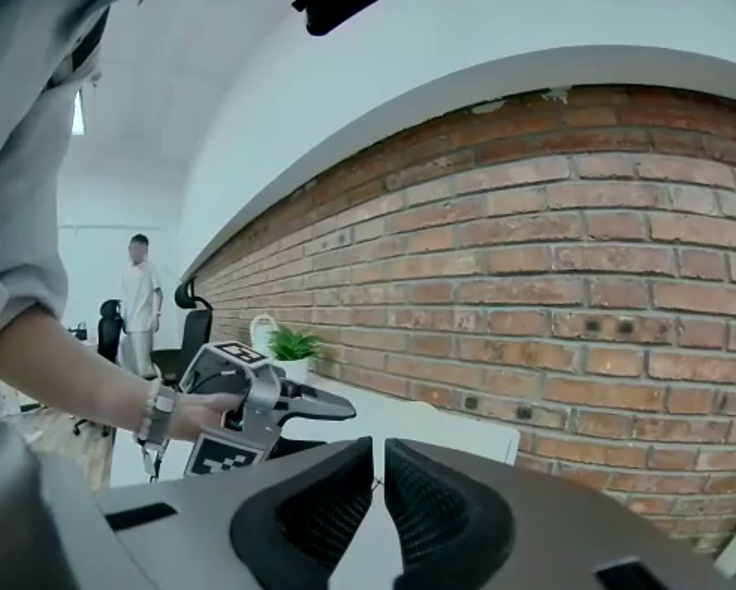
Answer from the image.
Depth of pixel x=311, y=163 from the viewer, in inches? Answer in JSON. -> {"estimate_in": 26.4}
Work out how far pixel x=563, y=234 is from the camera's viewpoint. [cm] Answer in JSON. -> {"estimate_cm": 33.8}
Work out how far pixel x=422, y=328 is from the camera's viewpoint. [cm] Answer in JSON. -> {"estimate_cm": 51.8}
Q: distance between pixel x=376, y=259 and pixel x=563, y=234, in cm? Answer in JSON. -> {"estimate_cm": 44.1}
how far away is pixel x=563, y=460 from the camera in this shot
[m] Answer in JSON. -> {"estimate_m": 0.283}
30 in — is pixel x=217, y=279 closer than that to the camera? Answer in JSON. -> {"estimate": false}
